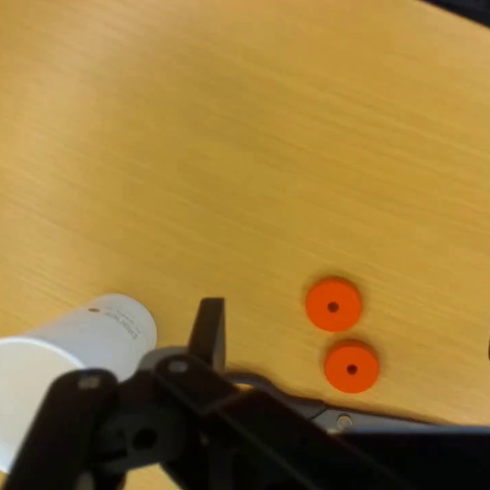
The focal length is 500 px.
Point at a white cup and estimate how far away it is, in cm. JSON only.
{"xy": [102, 335], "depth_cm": 29.2}
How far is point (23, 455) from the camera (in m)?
0.09
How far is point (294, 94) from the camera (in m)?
0.31
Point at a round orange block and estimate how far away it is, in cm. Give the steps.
Location: (350, 359)
Edge pixels: (324, 366), (378, 366)
Apparent size = 378 - 324 = 54 px
Real size ~ 3.6 cm
Depth = focal length * real size / apparent size = 500 * 3.6 / 54 = 33.3 cm
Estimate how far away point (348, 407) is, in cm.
35.7
